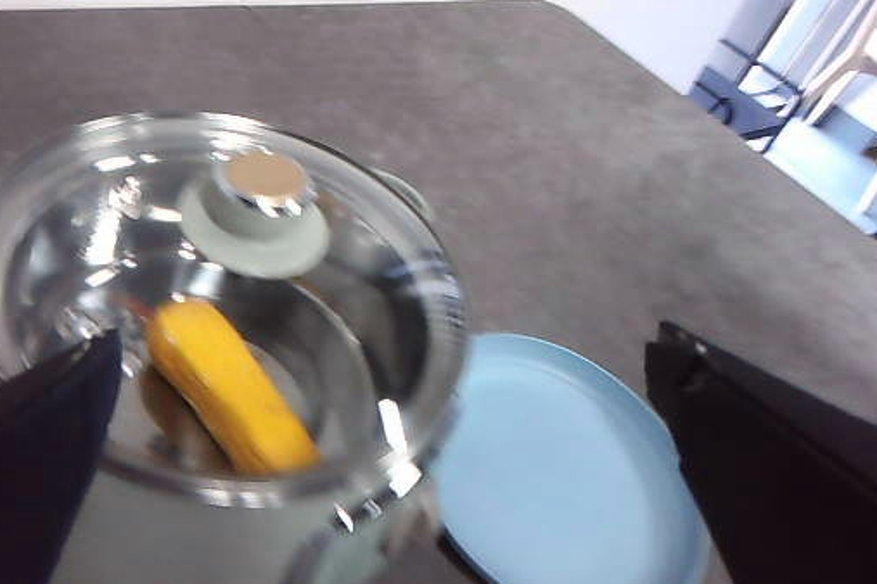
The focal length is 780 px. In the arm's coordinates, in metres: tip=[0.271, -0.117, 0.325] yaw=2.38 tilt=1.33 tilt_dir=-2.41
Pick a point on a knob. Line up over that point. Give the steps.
Knob: pixel (256, 213)
Where the gripper would land: below the picture
Offset right in the picture ≈ -0.026 m
Offset up in the picture ≈ 0.184 m
Picture right, in the arm's axes = (cos(yaw), sin(yaw)) = (cos(2.38), sin(2.38)) = (-0.724, 0.690)
Picture up, in the arm's axes = (-sin(yaw), cos(yaw)) = (-0.690, -0.724)
Move = offset right × picture right + offset up × picture up = -0.026 × (-0.724, 0.690) + 0.184 × (-0.690, -0.724) = (-0.108, -0.151) m
New position = tip + move = (0.271, -0.117) + (-0.108, -0.151) = (0.163, -0.268) m
Distance to move = √((-0.108)² + (-0.151)²) = 0.186 m
Already lined up (within 0.02 m)? 0.186 ≥ 0.02, so no
